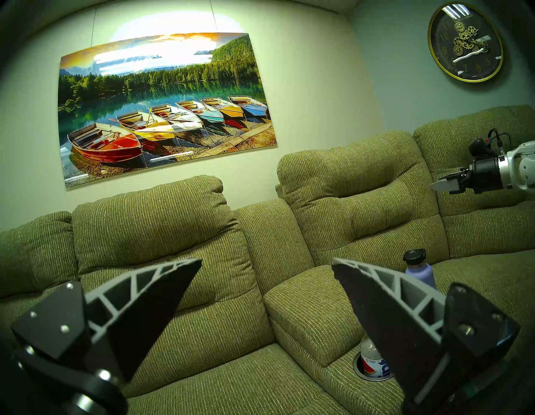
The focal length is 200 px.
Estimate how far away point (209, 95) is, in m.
1.128
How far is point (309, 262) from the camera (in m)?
0.907
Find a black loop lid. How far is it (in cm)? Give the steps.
Pixel: (413, 257)
Edge pixels: (402, 257), (426, 256)
Apparent size = sqrt((426 - 402)**2 + (257 - 256)**2) = 24 px
Actual size ~ 6.1 cm
Distance = focal length * actual size / apparent size = 200 * 6.1 / 24 = 50.8 cm
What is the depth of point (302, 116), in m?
1.366
